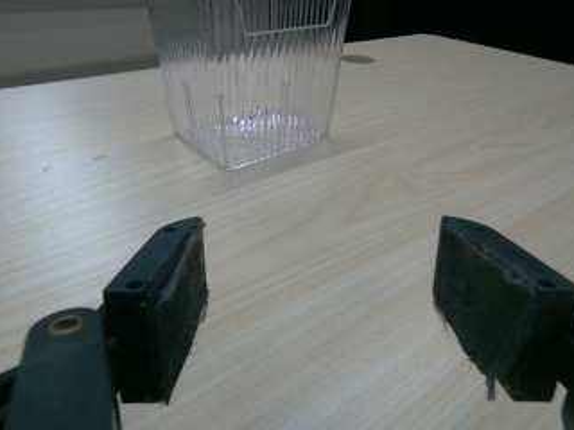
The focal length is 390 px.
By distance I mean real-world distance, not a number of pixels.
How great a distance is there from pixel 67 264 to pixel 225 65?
0.428ft

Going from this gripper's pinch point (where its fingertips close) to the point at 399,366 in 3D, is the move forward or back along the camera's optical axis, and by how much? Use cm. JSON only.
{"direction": "forward", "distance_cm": 2.7}

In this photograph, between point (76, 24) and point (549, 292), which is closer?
point (549, 292)

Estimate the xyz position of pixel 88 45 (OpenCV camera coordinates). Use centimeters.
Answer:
(-73.6, -63.0, 143.4)

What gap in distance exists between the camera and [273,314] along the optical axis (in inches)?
6.12

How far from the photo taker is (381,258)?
18.8cm

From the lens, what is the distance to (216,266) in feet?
0.579

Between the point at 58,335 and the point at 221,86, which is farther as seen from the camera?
the point at 221,86

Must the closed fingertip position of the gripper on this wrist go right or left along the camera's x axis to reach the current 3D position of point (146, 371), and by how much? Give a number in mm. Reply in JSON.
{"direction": "left", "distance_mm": 36}

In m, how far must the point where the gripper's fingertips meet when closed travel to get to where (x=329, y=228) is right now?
0.094

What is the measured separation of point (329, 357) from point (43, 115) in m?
0.322

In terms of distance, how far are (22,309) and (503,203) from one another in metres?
0.254

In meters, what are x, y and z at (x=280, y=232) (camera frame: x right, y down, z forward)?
(-0.003, 0.009, 0.200)

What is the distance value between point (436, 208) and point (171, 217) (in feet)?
0.494

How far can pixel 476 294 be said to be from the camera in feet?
0.263

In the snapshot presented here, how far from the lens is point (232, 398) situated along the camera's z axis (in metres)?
0.126

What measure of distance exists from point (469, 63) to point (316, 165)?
0.403 m

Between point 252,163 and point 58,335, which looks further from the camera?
point 252,163

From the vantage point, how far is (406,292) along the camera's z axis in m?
0.170

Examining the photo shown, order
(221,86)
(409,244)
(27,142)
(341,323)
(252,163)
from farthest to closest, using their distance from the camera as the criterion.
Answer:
(27,142)
(252,163)
(221,86)
(409,244)
(341,323)

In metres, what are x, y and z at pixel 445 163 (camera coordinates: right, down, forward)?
(0.114, -0.037, 0.277)

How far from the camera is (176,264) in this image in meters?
0.078

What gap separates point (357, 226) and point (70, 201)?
0.157m

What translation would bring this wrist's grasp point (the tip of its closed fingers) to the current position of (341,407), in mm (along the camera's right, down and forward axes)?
(6, 56, 13)

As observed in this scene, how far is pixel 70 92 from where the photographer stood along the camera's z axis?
381 millimetres

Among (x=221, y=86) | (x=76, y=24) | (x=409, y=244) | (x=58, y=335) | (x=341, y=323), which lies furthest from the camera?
(x=76, y=24)

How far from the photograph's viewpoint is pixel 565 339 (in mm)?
64
